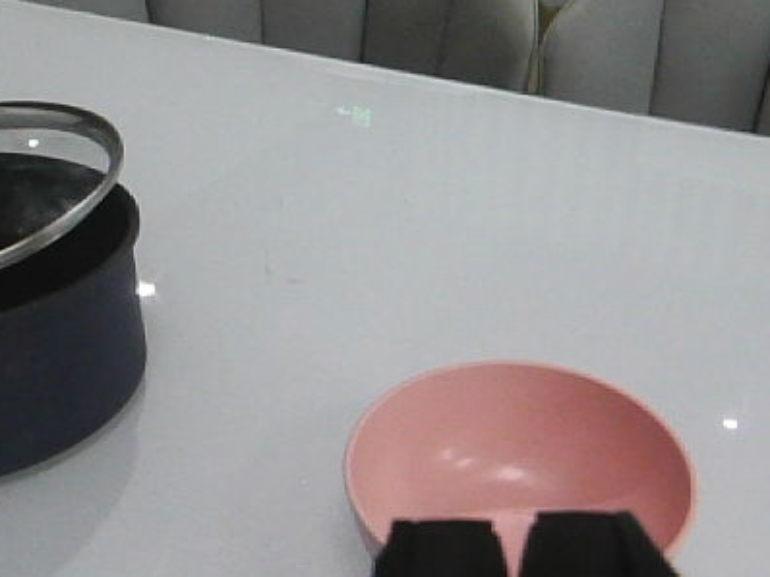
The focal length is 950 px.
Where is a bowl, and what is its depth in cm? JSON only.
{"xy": [500, 442], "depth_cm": 42.5}
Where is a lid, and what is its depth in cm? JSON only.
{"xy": [29, 167], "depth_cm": 45.2}
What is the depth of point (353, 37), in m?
1.211
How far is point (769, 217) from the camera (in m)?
0.703
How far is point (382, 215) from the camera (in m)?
0.662
